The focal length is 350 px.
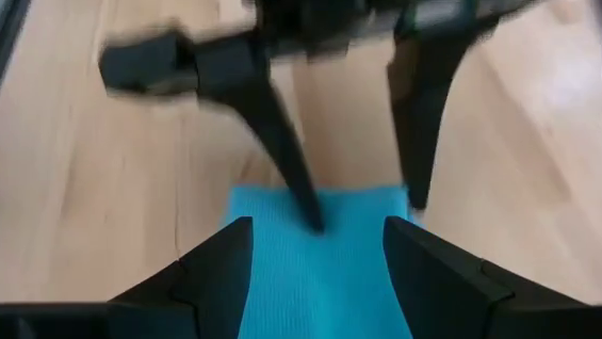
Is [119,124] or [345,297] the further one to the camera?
[119,124]

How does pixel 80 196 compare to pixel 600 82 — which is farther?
pixel 600 82

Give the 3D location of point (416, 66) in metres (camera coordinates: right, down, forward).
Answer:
(0.046, -0.041, 0.139)

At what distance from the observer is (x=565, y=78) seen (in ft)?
0.794

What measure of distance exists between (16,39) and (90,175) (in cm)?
14.5

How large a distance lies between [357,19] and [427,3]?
31mm

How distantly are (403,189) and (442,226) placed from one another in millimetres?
41

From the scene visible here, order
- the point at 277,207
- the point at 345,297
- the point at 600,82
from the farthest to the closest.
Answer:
the point at 600,82 > the point at 277,207 > the point at 345,297

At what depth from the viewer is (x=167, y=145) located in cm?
20.7

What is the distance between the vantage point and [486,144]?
0.213 meters

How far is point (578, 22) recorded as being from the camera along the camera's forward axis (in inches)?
10.73

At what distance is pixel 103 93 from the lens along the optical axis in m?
0.226

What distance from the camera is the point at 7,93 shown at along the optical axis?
0.223 meters

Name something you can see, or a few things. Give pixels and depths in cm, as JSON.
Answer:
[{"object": "blue cloth", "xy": [320, 264], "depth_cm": 16.2}]

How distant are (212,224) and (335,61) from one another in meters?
0.142

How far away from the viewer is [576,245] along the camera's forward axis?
18.6 centimetres

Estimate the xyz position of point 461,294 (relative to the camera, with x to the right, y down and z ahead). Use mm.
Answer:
(32, 25, 69)

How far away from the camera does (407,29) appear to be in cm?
14.4
